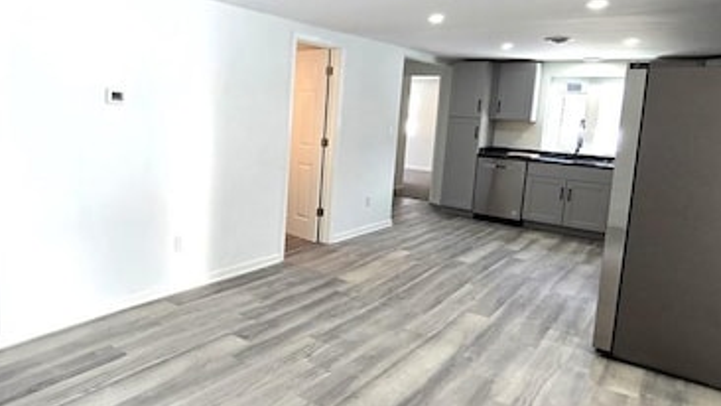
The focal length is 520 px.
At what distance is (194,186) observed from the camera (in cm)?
397

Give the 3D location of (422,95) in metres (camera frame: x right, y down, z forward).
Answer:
(1.29, -2.45, 12.11)

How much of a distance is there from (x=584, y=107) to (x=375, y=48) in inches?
147

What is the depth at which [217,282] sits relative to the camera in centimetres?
429

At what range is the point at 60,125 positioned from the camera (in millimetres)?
2867

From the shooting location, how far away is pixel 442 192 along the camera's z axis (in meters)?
8.40

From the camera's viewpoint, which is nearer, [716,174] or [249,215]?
[716,174]

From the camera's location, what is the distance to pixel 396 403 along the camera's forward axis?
2.90 meters

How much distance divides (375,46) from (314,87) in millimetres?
921

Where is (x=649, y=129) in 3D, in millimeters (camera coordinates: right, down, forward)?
(1670, -461, 3527)

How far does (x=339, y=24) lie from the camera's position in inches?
192

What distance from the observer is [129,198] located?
11.2ft

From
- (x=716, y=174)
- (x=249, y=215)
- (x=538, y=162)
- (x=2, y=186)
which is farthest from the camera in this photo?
(x=538, y=162)

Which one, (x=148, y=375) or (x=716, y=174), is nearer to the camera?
(x=148, y=375)

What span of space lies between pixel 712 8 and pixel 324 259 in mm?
3546

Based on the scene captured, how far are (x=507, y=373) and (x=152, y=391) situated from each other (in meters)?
2.06

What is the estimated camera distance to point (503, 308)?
14.7 ft

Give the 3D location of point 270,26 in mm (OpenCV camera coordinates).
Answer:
(-800, -1560, 4436)

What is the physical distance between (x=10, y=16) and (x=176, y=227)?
1897 mm

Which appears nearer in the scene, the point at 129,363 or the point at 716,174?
the point at 129,363

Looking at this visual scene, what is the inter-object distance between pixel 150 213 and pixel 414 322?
2073 mm

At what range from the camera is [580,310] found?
15.2 ft

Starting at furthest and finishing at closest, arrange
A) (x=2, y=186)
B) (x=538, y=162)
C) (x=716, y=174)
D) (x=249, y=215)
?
(x=538, y=162)
(x=249, y=215)
(x=716, y=174)
(x=2, y=186)
